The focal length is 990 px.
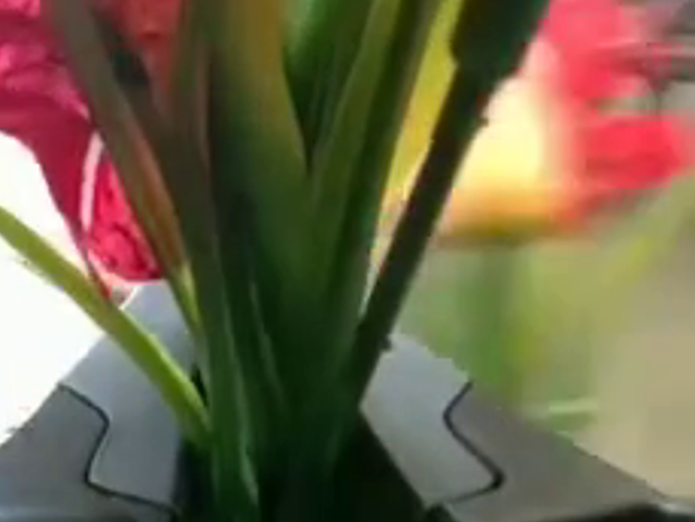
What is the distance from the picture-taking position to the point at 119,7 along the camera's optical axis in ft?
0.228

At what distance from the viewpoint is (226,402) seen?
7.8 cm

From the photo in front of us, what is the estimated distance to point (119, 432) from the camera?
6.7cm

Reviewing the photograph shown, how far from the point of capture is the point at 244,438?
0.079m

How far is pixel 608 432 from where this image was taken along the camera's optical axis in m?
1.988

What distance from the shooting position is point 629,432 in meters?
1.991

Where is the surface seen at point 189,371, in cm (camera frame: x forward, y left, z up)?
(8.1, 1.3, -0.9)

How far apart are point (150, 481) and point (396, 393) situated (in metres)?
0.023

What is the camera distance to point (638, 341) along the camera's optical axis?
2.247 meters

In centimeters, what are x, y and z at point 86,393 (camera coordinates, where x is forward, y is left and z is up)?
(7.3, 2.0, -1.0)

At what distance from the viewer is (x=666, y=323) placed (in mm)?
2307

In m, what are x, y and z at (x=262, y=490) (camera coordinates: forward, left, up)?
(0.080, 0.007, -0.018)

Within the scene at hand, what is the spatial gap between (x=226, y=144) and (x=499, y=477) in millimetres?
29

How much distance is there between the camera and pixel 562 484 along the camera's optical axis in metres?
0.067
